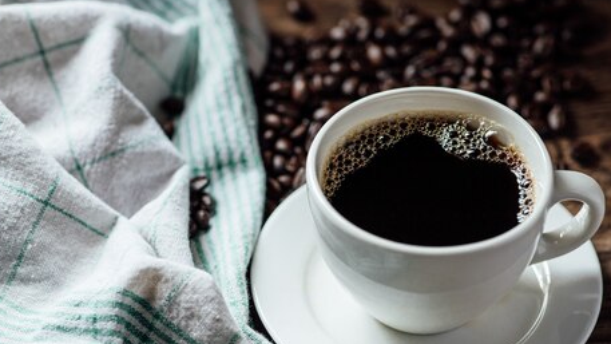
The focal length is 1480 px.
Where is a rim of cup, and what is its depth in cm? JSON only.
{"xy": [431, 249], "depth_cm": 54.9}
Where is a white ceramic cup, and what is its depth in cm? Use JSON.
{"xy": [456, 267], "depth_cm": 55.4}
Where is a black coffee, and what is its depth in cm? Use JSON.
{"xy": [429, 180], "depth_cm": 60.4}
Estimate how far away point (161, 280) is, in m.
0.60
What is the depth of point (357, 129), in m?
0.62
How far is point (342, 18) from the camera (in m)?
0.81
